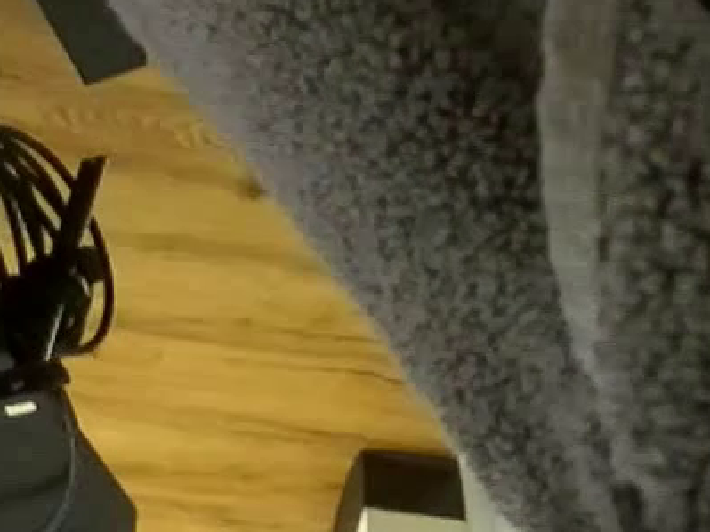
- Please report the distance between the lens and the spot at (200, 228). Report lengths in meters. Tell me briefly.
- From the viewpoint of this photo, the spot at (200, 228) is 1.51 m away.
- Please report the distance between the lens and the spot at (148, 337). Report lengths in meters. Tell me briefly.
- The spot at (148, 337) is at a depth of 1.61 m.
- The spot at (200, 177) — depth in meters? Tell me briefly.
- The estimated depth of the spot at (200, 177) from the camera is 1.47 m.
